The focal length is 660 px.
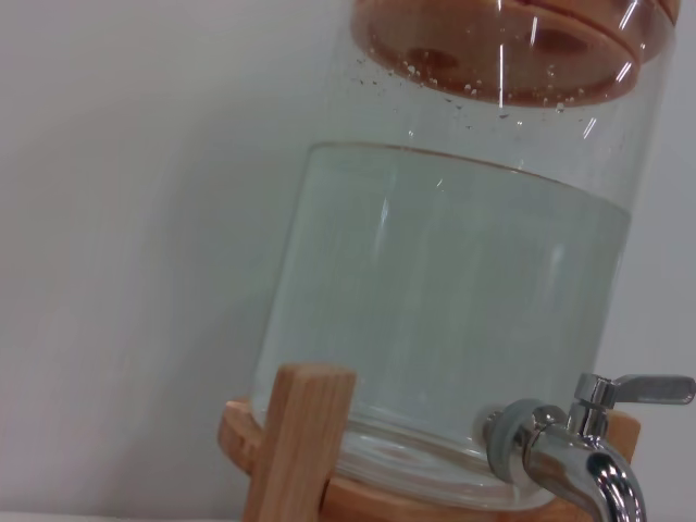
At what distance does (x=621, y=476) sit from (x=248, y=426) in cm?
14.3

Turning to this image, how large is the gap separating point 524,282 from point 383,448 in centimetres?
8.5

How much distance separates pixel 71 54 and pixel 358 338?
245mm

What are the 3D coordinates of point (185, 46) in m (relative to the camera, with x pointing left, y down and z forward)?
(0.092, -0.129, 0.394)

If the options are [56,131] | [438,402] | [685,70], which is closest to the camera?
[438,402]

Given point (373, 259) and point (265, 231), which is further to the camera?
point (265, 231)

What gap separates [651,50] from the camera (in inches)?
10.98

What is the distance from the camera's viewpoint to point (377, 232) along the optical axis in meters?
0.26

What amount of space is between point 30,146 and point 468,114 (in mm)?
246

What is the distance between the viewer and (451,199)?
0.816ft

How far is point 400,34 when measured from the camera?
27.1 centimetres

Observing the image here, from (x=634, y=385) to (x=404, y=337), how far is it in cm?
8.2

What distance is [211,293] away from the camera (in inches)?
16.32

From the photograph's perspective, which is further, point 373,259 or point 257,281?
point 257,281

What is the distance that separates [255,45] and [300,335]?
8.40 inches

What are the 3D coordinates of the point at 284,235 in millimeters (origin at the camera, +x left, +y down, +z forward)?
(36, -18, 426)

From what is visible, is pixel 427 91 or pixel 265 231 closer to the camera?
pixel 427 91

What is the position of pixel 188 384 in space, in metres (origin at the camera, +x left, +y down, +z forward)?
(0.095, 0.076, 0.417)

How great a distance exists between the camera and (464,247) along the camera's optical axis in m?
0.25

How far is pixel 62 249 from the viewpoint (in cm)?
38.4

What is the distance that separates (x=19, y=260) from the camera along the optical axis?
0.38 meters

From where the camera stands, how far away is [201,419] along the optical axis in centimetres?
42.3

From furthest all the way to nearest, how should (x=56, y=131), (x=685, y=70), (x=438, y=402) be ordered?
1. (x=685, y=70)
2. (x=56, y=131)
3. (x=438, y=402)
